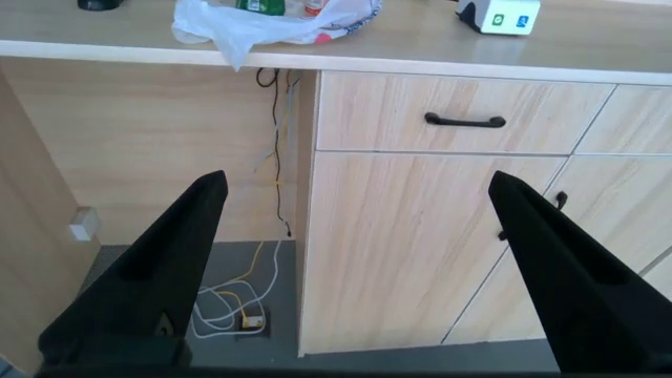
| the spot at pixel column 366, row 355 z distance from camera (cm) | 107 |
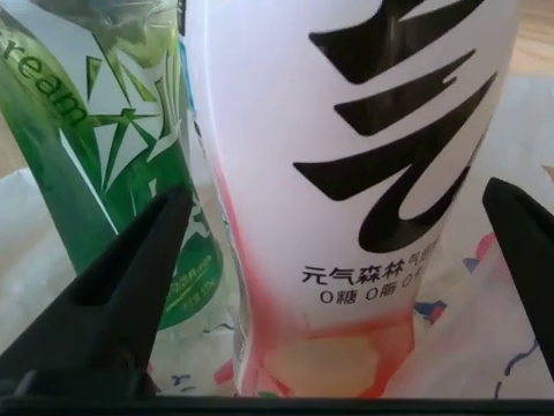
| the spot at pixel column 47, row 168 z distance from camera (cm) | 12 |
